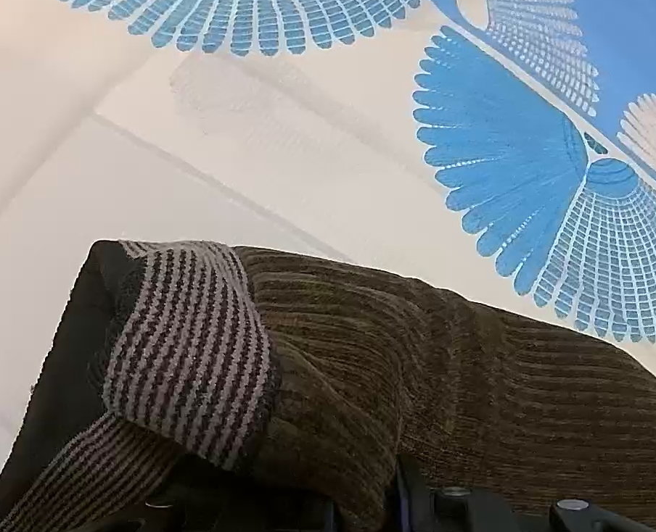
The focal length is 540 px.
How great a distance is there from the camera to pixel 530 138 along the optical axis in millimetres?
337

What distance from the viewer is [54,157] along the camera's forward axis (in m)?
0.246

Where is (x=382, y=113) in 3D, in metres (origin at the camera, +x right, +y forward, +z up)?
(0.031, 0.308, 0.090)

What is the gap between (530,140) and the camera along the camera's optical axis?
0.336 metres

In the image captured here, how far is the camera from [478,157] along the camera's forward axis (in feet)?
1.039

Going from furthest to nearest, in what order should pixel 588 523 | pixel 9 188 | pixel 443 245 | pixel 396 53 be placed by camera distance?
pixel 396 53, pixel 443 245, pixel 9 188, pixel 588 523

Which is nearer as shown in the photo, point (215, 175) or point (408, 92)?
point (215, 175)

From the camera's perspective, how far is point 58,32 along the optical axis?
10.72 inches

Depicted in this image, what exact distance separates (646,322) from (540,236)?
0.098 m

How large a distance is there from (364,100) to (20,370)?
0.232 meters

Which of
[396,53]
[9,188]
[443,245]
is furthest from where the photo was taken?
[396,53]

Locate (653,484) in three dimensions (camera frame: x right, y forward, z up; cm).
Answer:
(11.7, 15.7, -7.6)

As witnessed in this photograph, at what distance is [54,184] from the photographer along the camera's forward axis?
24.1cm

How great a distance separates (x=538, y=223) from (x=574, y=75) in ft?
0.523

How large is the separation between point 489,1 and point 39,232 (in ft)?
1.180

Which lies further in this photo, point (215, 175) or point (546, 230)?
point (546, 230)

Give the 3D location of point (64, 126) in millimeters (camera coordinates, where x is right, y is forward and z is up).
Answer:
(-138, 253, 76)

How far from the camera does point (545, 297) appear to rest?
0.294 m

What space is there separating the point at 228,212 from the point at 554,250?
192 millimetres

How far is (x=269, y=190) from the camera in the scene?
27.0 centimetres

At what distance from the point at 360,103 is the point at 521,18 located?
0.191m

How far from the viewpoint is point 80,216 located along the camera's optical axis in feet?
0.784

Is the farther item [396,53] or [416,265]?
[396,53]
